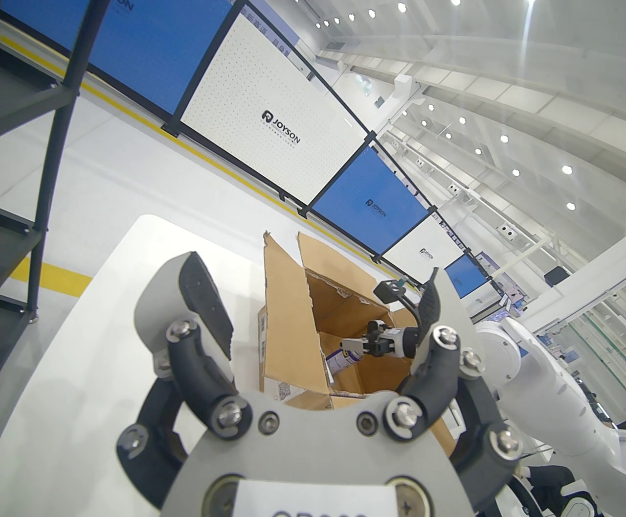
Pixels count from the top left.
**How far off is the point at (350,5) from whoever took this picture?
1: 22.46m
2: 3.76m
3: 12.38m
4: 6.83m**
4

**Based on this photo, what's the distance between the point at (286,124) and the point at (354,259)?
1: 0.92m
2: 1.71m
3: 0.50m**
2

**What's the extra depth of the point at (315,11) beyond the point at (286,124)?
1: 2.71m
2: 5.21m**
2

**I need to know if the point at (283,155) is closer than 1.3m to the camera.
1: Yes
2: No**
2

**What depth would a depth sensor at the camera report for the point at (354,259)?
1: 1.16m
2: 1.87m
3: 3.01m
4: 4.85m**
3

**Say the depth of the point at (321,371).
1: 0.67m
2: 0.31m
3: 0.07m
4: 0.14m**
2

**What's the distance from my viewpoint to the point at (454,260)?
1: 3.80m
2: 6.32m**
1

